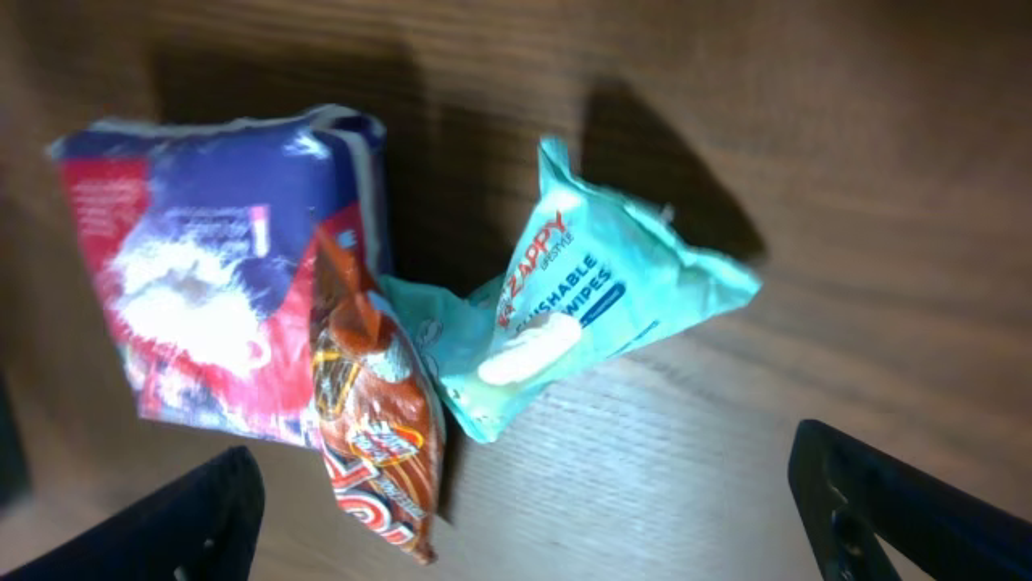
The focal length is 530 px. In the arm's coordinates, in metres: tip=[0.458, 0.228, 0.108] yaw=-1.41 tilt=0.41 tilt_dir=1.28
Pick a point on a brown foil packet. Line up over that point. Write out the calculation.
Brown foil packet: pixel (381, 422)
Going straight down, the gripper lands at: (601, 341)
Gap right in the image ≈ -0.071 m
Gap up in the image ≈ -0.033 m
Image right, in the arm's axes = (cos(yaw), sin(yaw)) = (cos(-1.41), sin(-1.41)) = (0.160, -0.987)
Image up, in the arm's axes = (-sin(yaw), cos(yaw)) = (0.987, 0.160)
Move = gap right · image right + gap up · image up = -0.071 · (0.160, -0.987) + (-0.033) · (0.987, 0.160) = (-0.044, 0.065) m
New position = tip + move = (0.458, 0.228) + (-0.044, 0.065) = (0.414, 0.293) m
Distance to move = √((-0.044)² + 0.065²) = 0.078 m
Already lined up (within 0.02 m)? 0.078 ≥ 0.02, so no
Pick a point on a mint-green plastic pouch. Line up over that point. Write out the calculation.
Mint-green plastic pouch: pixel (607, 284)
Going straight down, the gripper lands at: (601, 341)
Gap right in the image ≈ 0.001 m
Gap up in the image ≈ 0.019 m
Image right, in the arm's axes = (cos(yaw), sin(yaw)) = (cos(-1.41), sin(-1.41)) = (0.160, -0.987)
Image up, in the arm's axes = (-sin(yaw), cos(yaw)) = (0.987, 0.160)
Move = gap right · image right + gap up · image up = 0.001 · (0.160, -0.987) + 0.019 · (0.987, 0.160) = (0.019, 0.002) m
New position = tip + move = (0.458, 0.228) + (0.019, 0.002) = (0.477, 0.230) m
Distance to move = √(0.019² + 0.002²) = 0.019 m
Already lined up (within 0.02 m)? 0.019 < 0.02, so yes
